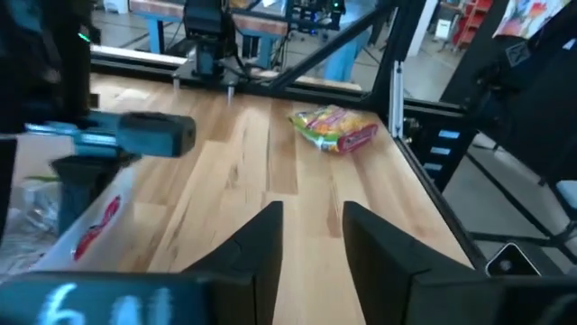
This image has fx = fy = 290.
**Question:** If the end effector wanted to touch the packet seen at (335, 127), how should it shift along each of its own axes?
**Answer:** Right 0.059 metres, down 0.045 metres, forward 0.349 metres

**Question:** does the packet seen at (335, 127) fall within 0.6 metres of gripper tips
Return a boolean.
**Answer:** True

